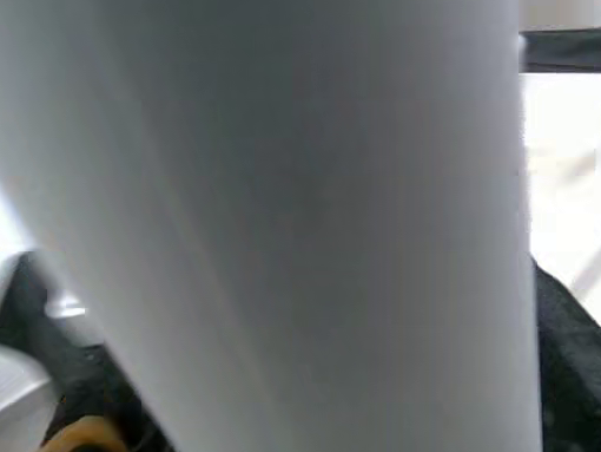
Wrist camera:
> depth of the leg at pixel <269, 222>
4.5 centimetres
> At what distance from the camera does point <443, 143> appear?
4.4 centimetres
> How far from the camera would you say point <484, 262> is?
5.0 centimetres
